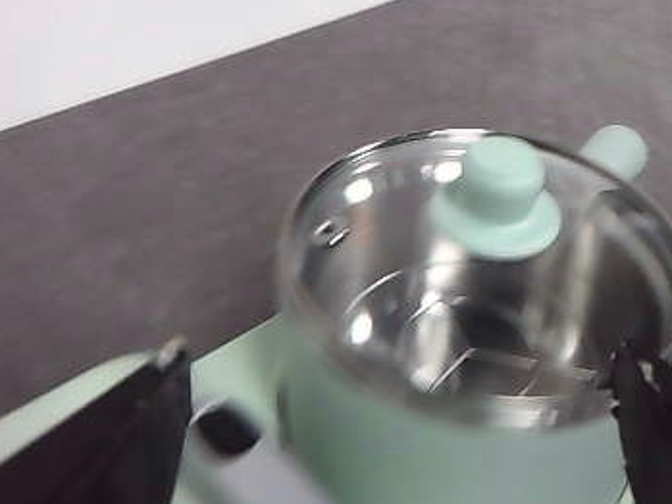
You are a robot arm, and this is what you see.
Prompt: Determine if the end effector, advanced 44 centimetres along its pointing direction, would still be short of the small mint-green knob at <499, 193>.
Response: no

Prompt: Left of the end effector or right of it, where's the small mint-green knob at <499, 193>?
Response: right

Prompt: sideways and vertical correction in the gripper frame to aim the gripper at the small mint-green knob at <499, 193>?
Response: right by 3.3 centimetres, then down by 4.9 centimetres

